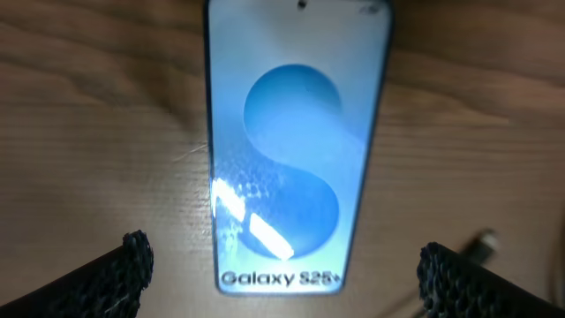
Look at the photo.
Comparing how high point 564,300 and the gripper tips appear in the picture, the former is lower.
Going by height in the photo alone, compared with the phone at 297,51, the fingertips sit lower.
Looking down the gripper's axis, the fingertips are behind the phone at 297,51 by 5 centimetres.
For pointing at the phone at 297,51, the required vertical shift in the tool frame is up.
